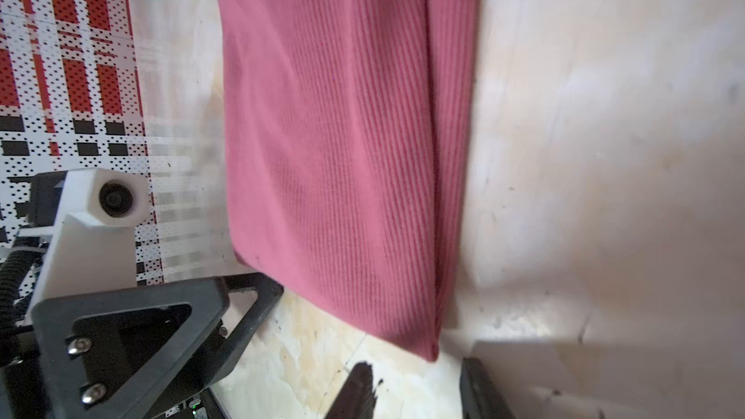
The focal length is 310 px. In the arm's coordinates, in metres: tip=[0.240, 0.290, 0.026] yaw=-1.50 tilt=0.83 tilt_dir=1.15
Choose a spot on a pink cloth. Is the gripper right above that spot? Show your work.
Pink cloth: at (349, 24)
Where the gripper would land: (442, 365)
Error right in the picture ≈ -0.013 m
Error up in the picture ≈ 0.098 m
Picture right, in the arm's axes = (cos(yaw), sin(yaw)) = (cos(-1.50), sin(-1.50)) = (0.071, -0.997)
Picture up, in the arm's axes = (-sin(yaw), cos(yaw)) = (0.997, 0.071)
Move = error right × picture right + error up × picture up = -0.013 × (0.071, -0.997) + 0.098 × (0.997, 0.071) = (0.097, 0.020) m
New position = tip + move = (0.240, 0.290) + (0.097, 0.020) = (0.337, 0.310) m
Distance to move = √(0.097² + 0.020²) = 0.099 m
Lined up (within 0.02 m)? 0.099 ≥ 0.02, so no
